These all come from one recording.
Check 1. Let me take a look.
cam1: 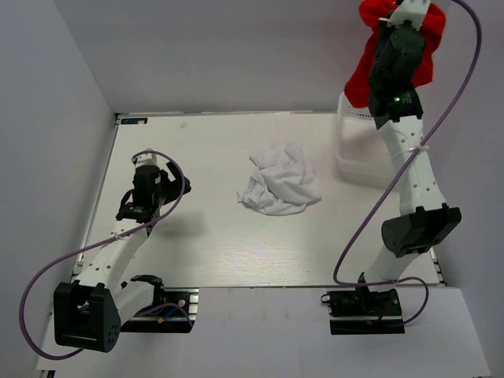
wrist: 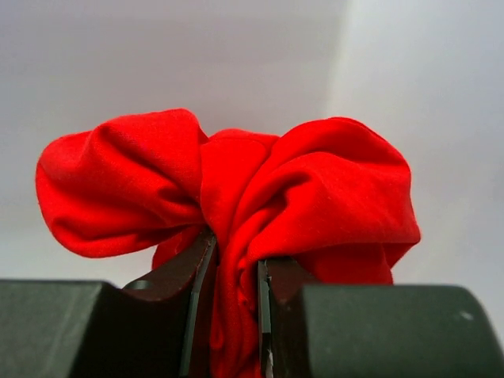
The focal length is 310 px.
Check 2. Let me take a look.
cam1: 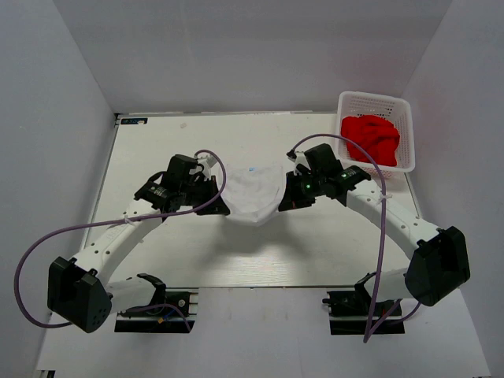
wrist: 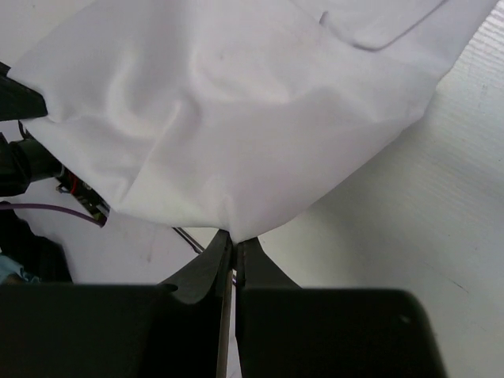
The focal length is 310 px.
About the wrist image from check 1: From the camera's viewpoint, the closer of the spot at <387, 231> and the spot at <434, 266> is the spot at <387, 231>.
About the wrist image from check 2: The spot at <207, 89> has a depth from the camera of 20.9 cm.
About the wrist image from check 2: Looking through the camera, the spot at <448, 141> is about 21.3 cm away.
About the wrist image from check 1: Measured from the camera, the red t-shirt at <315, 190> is 10.5 cm away.
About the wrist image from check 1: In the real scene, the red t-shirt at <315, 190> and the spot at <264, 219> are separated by 2.4 cm, point to point.
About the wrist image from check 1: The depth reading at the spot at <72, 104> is 34.7 cm.
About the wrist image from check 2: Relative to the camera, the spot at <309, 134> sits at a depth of 20.3 cm.
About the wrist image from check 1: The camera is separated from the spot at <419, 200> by 37.2 cm.
